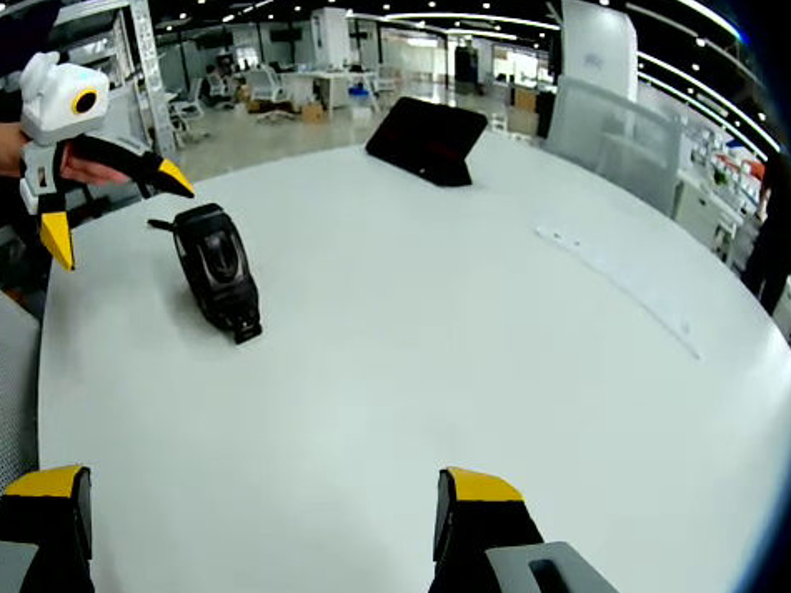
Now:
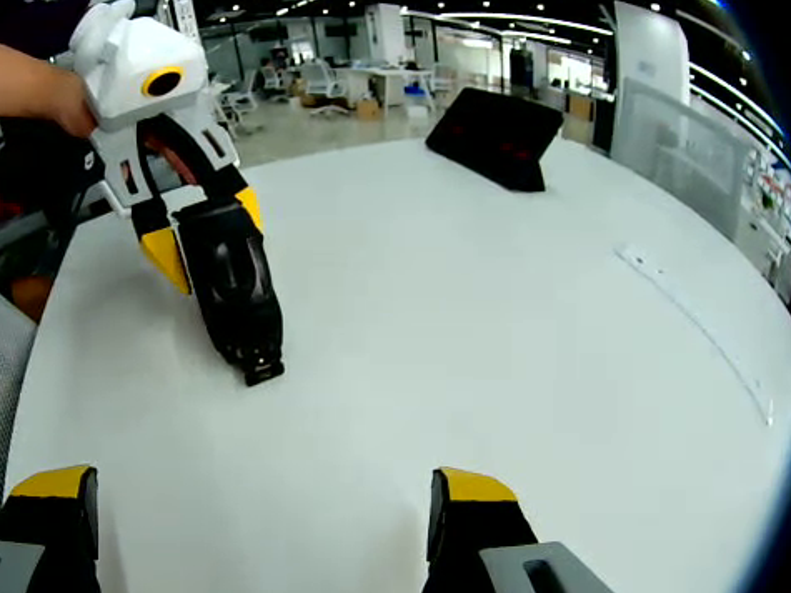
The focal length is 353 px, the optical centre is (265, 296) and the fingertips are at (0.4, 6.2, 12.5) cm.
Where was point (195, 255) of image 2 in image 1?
[192, 250]
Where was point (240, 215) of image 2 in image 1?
[223, 218]
